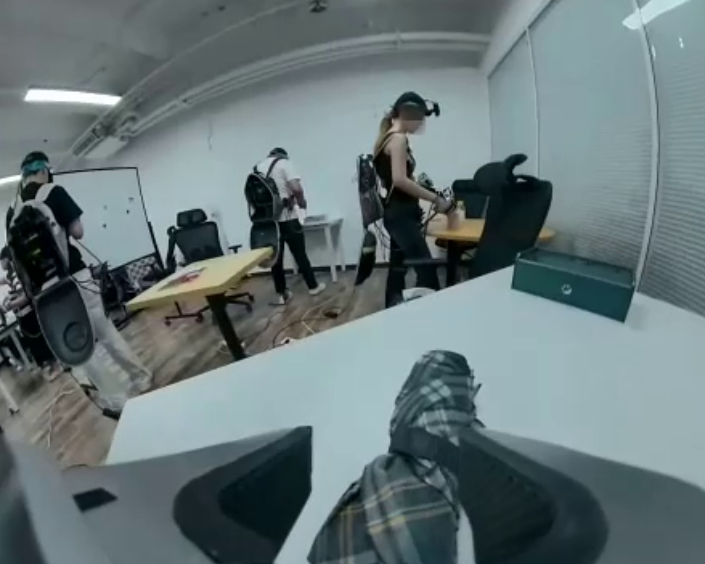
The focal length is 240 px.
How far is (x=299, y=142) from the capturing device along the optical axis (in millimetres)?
2753

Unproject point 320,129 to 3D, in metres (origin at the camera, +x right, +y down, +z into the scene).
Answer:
(-0.411, -1.808, 2.674)

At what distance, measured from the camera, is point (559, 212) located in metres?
1.223

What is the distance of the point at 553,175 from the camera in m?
1.244

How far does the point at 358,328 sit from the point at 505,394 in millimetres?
241

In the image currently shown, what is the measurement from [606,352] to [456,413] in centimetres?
28.8

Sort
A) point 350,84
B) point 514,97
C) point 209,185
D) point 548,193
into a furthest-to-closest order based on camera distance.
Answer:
point 209,185
point 350,84
point 514,97
point 548,193

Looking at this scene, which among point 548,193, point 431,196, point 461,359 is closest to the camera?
point 461,359

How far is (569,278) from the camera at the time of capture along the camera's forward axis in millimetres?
345

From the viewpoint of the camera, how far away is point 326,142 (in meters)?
2.710

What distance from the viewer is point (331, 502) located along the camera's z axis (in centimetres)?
14.6

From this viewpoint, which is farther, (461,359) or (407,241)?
(407,241)

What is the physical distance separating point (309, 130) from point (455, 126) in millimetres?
1693

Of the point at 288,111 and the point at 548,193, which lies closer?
the point at 548,193

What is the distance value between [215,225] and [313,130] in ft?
5.088

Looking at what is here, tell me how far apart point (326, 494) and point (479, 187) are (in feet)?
3.498

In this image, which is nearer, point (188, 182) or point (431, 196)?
point (431, 196)

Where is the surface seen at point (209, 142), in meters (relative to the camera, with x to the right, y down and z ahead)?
(-1.952, -1.889, 2.889)

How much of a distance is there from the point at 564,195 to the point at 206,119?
4039 mm

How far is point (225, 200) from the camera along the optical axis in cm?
309.4

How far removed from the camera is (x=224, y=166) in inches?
116.58

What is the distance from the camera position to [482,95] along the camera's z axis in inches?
86.24

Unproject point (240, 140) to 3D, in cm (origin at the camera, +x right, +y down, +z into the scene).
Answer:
(-146.9, -181.8, 283.7)
